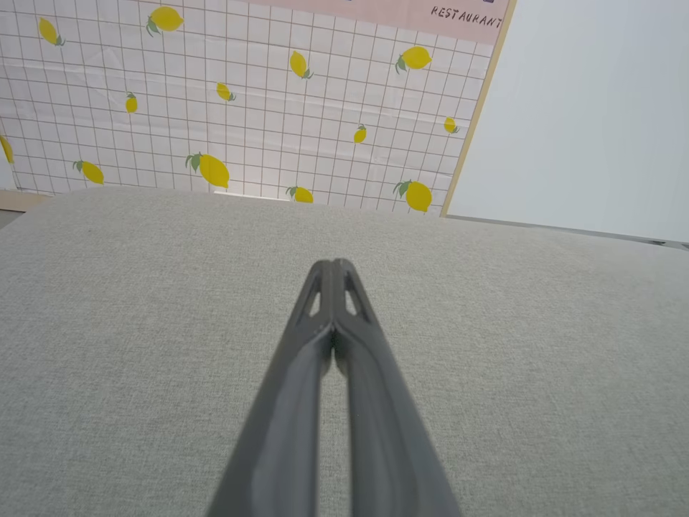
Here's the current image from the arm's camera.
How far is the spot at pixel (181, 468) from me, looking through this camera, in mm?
186
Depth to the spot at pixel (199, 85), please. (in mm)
825
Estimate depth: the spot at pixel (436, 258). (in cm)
39.8
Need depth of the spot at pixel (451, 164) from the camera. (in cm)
99.8
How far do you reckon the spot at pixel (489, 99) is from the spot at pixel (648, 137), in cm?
59.5
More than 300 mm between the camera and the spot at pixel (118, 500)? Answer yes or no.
no
